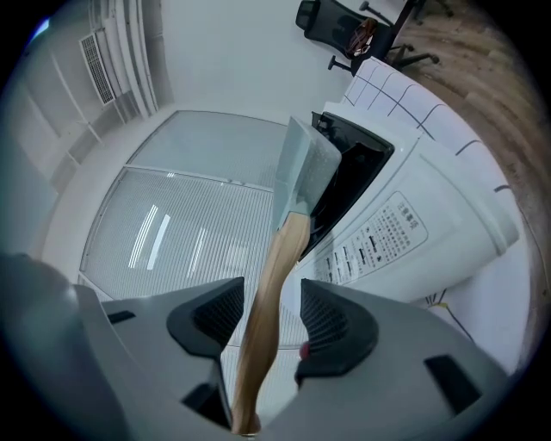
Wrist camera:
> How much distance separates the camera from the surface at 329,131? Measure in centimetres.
18.0cm
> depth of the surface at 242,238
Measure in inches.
32.6in
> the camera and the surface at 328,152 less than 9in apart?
Yes
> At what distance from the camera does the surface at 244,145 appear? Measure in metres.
1.162m
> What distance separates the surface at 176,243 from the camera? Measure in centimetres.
72.4cm
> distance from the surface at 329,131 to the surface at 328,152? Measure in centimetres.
12.2cm
